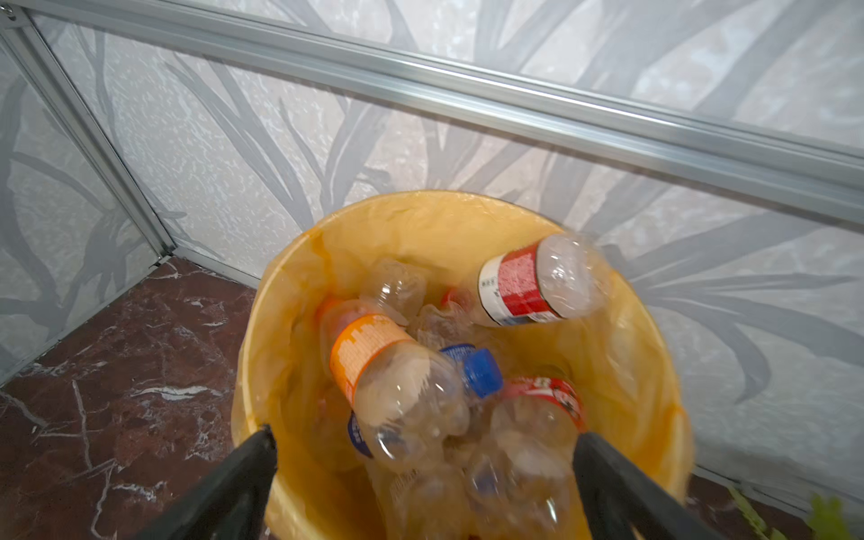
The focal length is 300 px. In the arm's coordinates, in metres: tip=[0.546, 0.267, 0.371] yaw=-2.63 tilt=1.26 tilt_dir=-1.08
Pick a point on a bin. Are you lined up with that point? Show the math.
Bin: at (442, 231)
Going straight down, the gripper lands at: (402, 527)
Gap right in the picture ≈ 0.032 m
Gap up in the picture ≈ 0.216 m
Picture right, in the arm's axes = (cos(yaw), sin(yaw)) = (cos(-2.63), sin(-2.63)) = (-0.872, -0.490)
Picture up, in the arm's axes = (-sin(yaw), cos(yaw)) = (0.490, -0.872)
Move = gap right × picture right + gap up × picture up = 0.032 × (-0.872, -0.490) + 0.216 × (0.490, -0.872) = (0.078, -0.204) m
Target = tip + move = (0.546, 0.267) + (0.078, -0.204) = (0.624, 0.063) m
Length of the move = √(0.078² + (-0.204)²) = 0.218 m
Lined up (within 0.02 m)? 0.218 ≥ 0.02, so no
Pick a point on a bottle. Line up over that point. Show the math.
Bottle: at (544, 282)
Going straight down, the gripper lands at: (402, 527)
Gap right in the picture ≈ 0.098 m
Gap up in the picture ≈ 0.122 m
Picture right, in the arm's axes = (cos(yaw), sin(yaw)) = (cos(-2.63), sin(-2.63)) = (-0.872, -0.490)
Picture up, in the arm's axes = (-sin(yaw), cos(yaw)) = (0.490, -0.872)
Move = gap right × picture right + gap up × picture up = 0.098 × (-0.872, -0.490) + 0.122 × (0.490, -0.872) = (-0.026, -0.154) m
Target = tip + move = (0.546, 0.267) + (-0.026, -0.154) = (0.520, 0.113) m
Length of the move = √((-0.026)² + (-0.154)²) = 0.156 m
Lined up before moving (within 0.02 m)? 0.156 ≥ 0.02, so no
